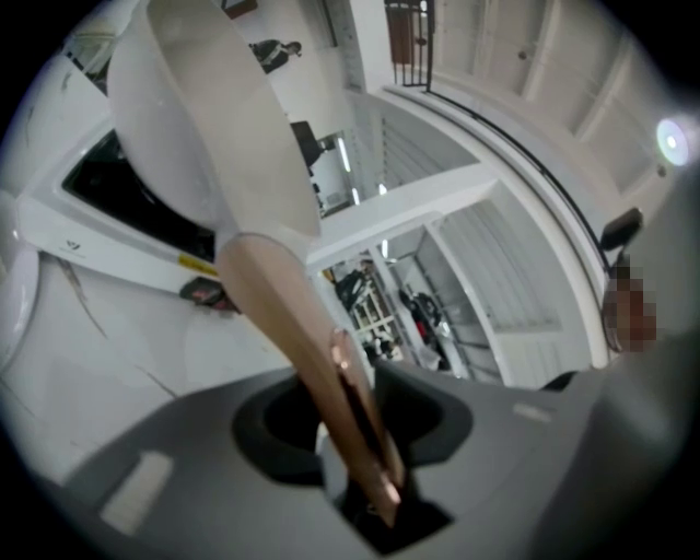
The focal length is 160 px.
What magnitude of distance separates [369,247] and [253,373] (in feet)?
3.119

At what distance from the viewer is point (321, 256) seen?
1.064m

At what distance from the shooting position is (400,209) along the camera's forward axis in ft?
3.175

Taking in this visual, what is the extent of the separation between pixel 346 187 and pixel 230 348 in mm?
4942

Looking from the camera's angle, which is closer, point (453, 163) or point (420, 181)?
point (420, 181)

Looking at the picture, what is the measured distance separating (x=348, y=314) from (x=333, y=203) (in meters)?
3.790

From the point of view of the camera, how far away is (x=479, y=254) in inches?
75.17

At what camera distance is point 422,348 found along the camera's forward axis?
0.822 m

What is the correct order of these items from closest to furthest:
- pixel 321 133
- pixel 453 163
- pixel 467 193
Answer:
pixel 467 193 < pixel 453 163 < pixel 321 133

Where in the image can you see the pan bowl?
[208,130]

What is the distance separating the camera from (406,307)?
875 mm

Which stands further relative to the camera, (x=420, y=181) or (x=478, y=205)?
(x=478, y=205)

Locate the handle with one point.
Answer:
(295, 328)

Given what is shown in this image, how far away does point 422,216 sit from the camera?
1050mm

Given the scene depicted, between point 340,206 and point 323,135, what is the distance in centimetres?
186.5

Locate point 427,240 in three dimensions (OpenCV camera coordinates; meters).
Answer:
(0.553, -0.302, 1.135)

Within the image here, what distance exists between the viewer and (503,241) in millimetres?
1411

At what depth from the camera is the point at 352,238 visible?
1017 millimetres

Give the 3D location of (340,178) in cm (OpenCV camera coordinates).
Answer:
(-32.3, -293.8, 428.6)
